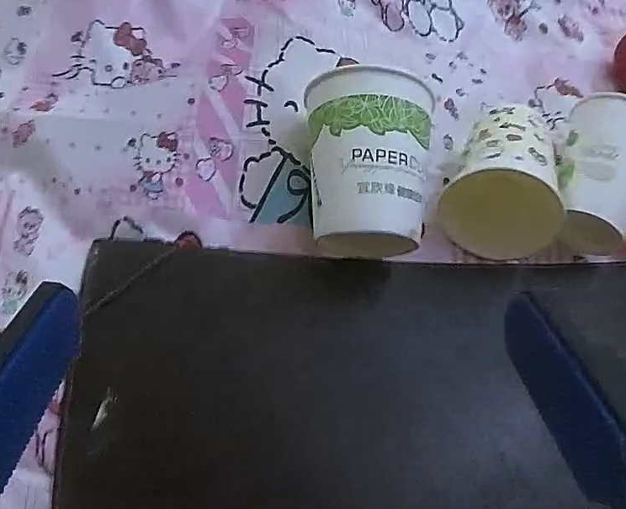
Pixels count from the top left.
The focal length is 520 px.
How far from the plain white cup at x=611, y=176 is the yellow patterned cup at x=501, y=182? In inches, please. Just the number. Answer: 3.0
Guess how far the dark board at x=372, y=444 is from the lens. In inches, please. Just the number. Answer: 9.3
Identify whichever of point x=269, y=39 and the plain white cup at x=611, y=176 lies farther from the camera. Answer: point x=269, y=39
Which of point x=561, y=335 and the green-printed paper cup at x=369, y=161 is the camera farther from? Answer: green-printed paper cup at x=369, y=161
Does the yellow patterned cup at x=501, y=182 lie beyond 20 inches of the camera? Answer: no
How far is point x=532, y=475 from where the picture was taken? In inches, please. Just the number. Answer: 9.4
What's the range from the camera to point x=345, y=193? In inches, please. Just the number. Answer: 9.3
